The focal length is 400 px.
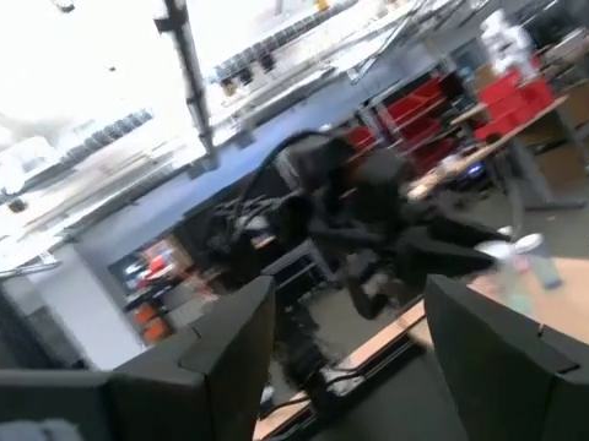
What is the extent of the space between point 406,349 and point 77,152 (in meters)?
3.76

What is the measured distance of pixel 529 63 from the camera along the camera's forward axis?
9.549ft

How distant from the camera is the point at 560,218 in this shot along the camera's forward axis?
2780mm

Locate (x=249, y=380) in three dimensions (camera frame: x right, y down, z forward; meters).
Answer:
(-0.009, 0.032, 0.079)

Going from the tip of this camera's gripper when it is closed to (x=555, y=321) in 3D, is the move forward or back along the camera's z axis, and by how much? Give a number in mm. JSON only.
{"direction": "forward", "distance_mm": 280}

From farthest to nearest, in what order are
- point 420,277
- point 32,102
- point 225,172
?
point 225,172, point 32,102, point 420,277

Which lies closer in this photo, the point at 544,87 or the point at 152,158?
the point at 544,87

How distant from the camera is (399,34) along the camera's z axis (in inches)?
182.78

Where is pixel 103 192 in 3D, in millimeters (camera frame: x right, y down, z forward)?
(-2005, -291, 4253)

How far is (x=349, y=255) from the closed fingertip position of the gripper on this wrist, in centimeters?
32.0

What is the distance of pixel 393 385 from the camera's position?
2.394ft

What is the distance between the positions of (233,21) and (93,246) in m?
2.84

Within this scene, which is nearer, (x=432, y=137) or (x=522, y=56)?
(x=522, y=56)

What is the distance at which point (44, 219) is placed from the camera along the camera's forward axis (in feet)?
13.30

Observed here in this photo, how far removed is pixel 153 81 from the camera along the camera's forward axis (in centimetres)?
380.8

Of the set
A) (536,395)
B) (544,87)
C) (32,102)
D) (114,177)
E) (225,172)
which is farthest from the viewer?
(225,172)

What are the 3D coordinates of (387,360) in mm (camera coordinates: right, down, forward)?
(187, 282, 786)

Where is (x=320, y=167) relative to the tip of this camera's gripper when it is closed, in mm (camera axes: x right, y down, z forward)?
(11, -72, 285)

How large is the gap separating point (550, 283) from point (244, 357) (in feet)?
1.56

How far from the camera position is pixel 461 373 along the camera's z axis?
83 millimetres

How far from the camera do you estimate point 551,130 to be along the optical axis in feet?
10.14

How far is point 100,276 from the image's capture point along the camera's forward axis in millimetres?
4489

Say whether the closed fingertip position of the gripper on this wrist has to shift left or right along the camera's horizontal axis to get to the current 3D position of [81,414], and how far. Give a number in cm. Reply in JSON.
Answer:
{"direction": "left", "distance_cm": 3.4}

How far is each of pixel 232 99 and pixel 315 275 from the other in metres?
2.16

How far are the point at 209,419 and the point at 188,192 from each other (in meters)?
4.73

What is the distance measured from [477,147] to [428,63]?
7.553 ft

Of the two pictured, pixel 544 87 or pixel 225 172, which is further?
pixel 225 172
